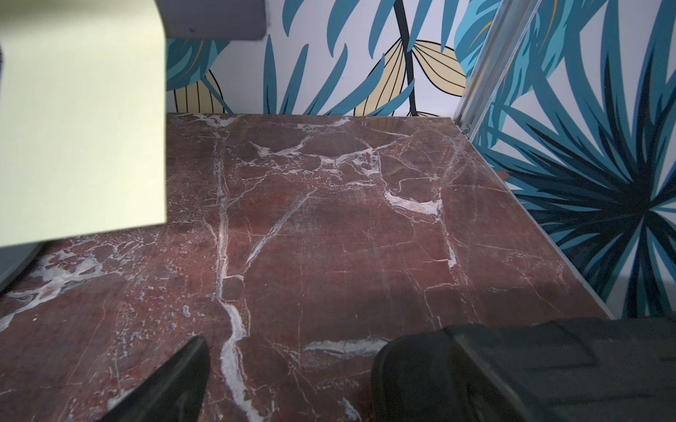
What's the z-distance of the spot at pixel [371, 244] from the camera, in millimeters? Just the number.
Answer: 244
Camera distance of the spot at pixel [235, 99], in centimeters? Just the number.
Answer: 39.9
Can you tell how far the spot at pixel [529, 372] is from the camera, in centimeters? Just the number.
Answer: 10.9
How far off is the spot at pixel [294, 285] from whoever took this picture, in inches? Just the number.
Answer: 8.2
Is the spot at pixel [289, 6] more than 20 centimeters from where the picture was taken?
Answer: Yes
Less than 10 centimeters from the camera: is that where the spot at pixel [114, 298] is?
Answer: No
